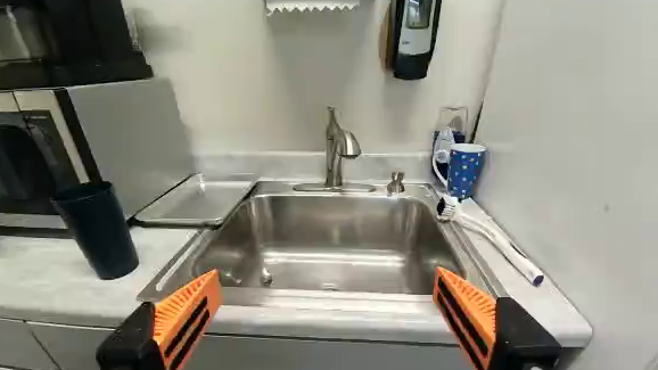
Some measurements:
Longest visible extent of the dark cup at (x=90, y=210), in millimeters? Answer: 177 millimeters
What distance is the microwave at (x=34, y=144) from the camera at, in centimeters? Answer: 51.6 centimeters
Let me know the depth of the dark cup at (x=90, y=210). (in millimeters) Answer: 439 millimeters
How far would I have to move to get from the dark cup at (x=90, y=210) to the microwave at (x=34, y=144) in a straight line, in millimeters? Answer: 237 millimeters
